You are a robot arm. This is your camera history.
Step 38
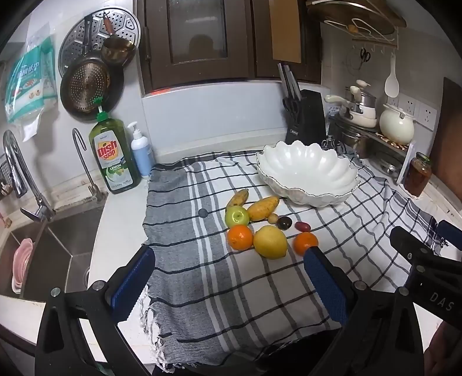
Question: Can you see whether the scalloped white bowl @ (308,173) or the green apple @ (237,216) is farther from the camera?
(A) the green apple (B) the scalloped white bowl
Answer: (B) the scalloped white bowl

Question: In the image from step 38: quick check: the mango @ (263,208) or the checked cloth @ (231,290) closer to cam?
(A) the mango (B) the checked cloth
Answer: (B) the checked cloth

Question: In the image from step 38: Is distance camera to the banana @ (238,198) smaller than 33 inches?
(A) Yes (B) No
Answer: (A) Yes

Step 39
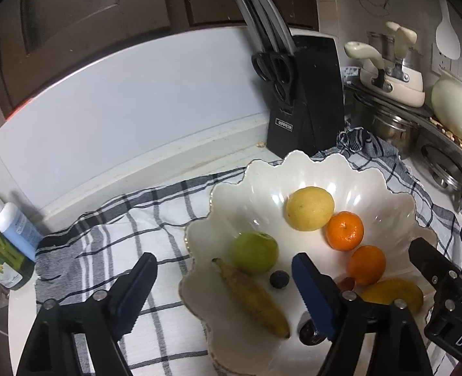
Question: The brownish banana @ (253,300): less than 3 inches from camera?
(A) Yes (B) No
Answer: (B) No

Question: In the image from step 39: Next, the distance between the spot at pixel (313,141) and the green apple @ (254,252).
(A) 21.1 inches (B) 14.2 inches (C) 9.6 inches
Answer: (C) 9.6 inches

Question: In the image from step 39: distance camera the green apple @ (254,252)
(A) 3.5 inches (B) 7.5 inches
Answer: (B) 7.5 inches

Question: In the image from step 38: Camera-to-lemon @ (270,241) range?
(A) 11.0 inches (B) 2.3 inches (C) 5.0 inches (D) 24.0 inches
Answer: (A) 11.0 inches

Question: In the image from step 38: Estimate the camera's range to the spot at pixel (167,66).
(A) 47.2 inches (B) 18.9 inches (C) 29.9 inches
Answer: (B) 18.9 inches

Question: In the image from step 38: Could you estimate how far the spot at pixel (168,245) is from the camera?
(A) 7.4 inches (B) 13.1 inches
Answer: (B) 13.1 inches

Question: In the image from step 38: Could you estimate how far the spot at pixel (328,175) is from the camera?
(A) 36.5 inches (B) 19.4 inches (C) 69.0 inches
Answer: (B) 19.4 inches

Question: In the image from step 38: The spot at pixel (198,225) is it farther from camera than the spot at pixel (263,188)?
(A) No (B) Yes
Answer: (A) No

